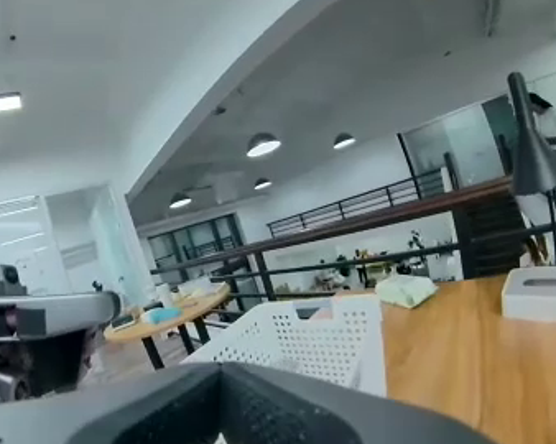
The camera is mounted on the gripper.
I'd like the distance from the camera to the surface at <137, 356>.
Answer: Around 97.7 in.
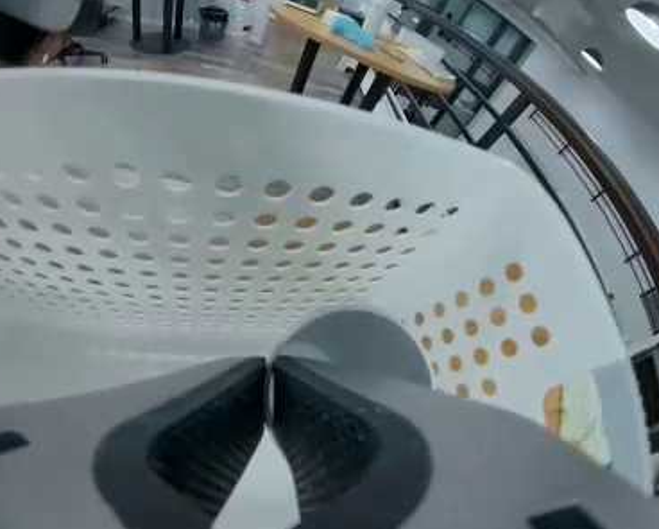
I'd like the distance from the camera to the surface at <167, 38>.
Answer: Around 58.1 in.
